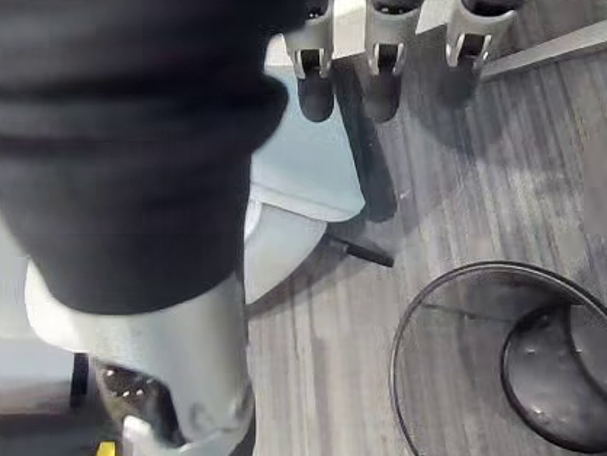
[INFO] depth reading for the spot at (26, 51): 45 millimeters
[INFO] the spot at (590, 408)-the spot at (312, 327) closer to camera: the spot at (590, 408)
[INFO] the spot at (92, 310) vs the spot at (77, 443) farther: the spot at (77, 443)
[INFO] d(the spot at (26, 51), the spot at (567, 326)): 629 millimeters
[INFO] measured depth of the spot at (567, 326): 543 millimeters
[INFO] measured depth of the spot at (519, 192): 651 millimeters
